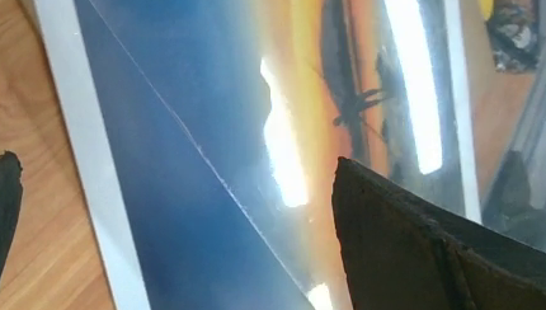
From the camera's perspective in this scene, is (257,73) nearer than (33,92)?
No

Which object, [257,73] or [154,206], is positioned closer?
[154,206]

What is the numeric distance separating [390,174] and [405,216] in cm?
26.9

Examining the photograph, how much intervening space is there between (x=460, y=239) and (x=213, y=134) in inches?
7.16

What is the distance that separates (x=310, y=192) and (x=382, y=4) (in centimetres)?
12.5

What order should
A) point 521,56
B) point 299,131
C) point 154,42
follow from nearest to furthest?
point 154,42
point 299,131
point 521,56

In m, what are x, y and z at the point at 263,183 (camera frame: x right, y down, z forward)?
(-0.006, 0.015, 0.296)

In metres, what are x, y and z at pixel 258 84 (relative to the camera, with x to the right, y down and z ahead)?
(-0.008, -0.037, 0.285)

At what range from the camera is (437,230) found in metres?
0.102

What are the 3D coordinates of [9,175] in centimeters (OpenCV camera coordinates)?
(-6.7, 0.6, 13.1)

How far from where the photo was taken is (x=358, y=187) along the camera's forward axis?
13.4cm

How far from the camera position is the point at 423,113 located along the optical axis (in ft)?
1.281

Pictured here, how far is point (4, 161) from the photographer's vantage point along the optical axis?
0.128 meters

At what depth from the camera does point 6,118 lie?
0.196 metres

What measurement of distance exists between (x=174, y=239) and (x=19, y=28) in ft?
0.394

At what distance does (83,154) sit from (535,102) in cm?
61.0

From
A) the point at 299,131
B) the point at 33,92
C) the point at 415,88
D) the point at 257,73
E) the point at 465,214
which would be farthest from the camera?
the point at 465,214

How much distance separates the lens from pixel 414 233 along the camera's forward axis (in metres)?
0.106

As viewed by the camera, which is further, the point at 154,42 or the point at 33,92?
the point at 154,42

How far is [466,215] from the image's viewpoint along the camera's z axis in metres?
0.445

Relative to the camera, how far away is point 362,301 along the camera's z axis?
133 millimetres

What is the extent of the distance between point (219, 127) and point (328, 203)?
0.095 m

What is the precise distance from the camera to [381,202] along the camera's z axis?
12.1cm
